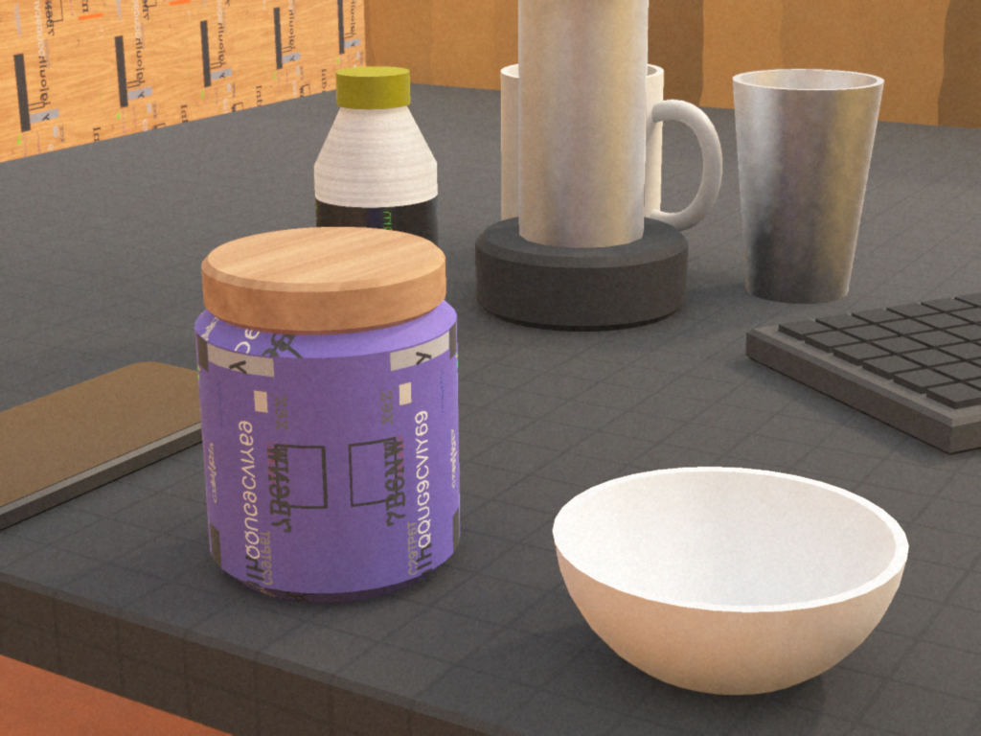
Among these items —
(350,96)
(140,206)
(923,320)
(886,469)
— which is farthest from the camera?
(140,206)

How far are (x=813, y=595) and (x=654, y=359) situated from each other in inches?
9.84

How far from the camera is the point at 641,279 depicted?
0.726 metres

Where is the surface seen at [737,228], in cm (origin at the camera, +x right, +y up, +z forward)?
(14.2, 8.0, 92.2)

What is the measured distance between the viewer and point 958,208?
38.06 inches

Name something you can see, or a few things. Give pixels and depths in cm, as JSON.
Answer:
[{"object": "cup", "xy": [803, 177], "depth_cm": 74.6}, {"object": "bowl", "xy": [729, 563], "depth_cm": 46.6}]

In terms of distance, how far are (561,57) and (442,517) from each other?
299 mm

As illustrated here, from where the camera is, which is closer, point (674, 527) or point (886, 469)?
point (674, 527)

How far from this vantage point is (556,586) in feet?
1.579

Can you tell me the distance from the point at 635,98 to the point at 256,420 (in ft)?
1.093

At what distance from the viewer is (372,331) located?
1.475 ft

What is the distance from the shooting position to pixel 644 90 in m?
0.732

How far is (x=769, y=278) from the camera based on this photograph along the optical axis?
773 mm

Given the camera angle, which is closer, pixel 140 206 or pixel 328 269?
pixel 328 269

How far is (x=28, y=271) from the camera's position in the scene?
0.843m

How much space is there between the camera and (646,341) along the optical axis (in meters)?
0.716

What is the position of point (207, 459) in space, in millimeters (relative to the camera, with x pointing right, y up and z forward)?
(-84, -27, 477)

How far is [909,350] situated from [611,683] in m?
0.273
